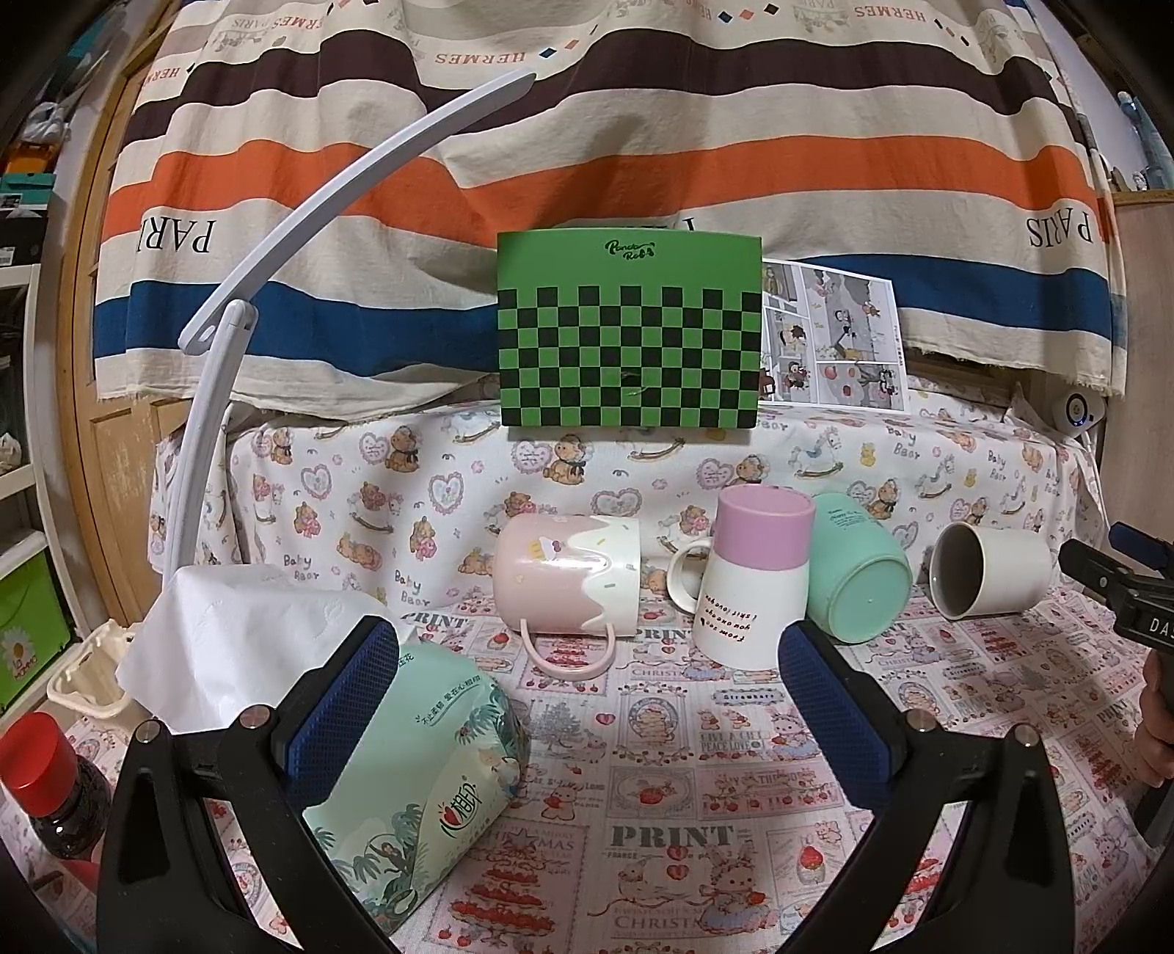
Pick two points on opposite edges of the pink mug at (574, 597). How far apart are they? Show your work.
True span ≈ 9.1 cm
Opposite edges: (493, 595), (639, 600)
Apparent span = sqrt((639 - 493)^2 + (600 - 595)^2) = 146 px
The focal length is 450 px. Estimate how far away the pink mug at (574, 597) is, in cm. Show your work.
Depth = focal length * true span / apparent span = 450 * 9.1 / 146 = 28.0 cm
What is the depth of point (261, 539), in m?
0.345
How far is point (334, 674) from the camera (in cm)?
8.3
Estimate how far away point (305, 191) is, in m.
0.262
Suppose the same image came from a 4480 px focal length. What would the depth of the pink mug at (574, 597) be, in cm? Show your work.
Depth = focal length * true span / apparent span = 4480 * 9.1 / 146 = 279.2 cm
